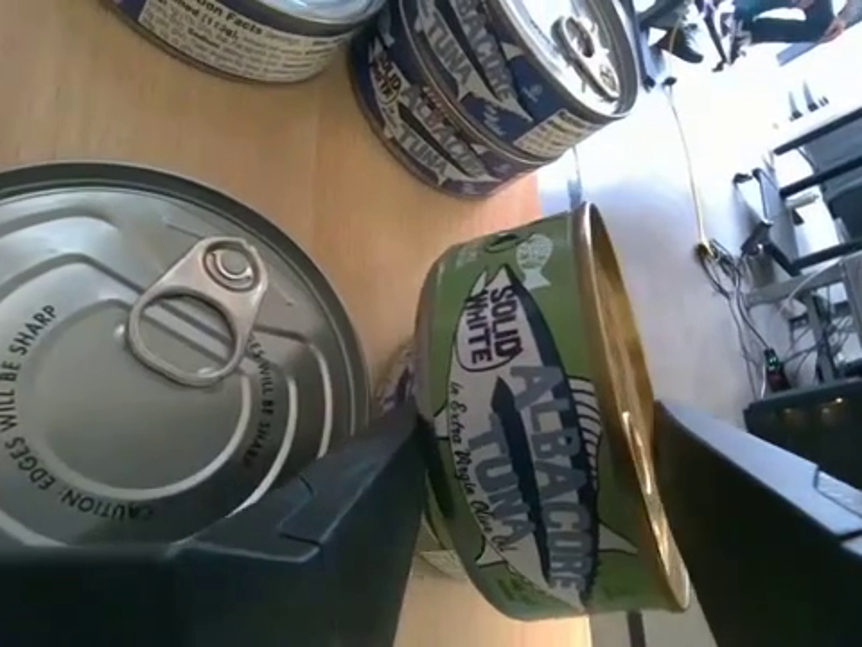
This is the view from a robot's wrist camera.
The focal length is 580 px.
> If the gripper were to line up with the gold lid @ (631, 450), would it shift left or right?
Right.
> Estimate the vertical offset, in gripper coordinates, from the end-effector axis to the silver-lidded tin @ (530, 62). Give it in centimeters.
Up by 6.7 cm.
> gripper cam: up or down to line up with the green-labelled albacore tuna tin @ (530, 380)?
Up.
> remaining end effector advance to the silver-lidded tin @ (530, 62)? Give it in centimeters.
8.6 cm.
